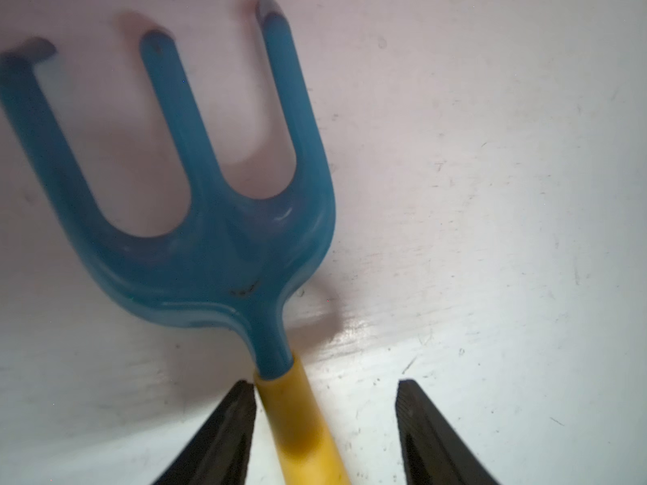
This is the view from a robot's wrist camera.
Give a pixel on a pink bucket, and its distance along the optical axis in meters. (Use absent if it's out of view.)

absent

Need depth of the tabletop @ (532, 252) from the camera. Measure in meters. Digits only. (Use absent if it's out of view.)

0.144

